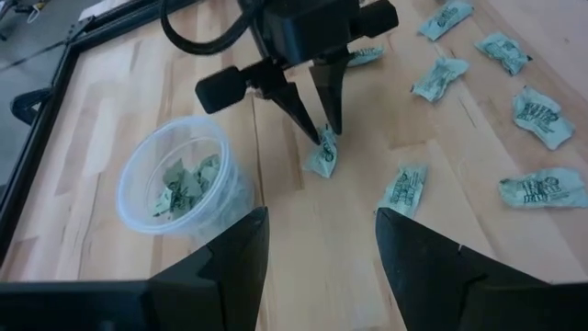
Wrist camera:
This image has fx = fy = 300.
The remaining forward travel before the fingers are even with the pale green sachet seen at (x=549, y=188) is 10.7cm.
To line up with the pale green sachet seen at (x=549, y=188), the gripper must shift right.
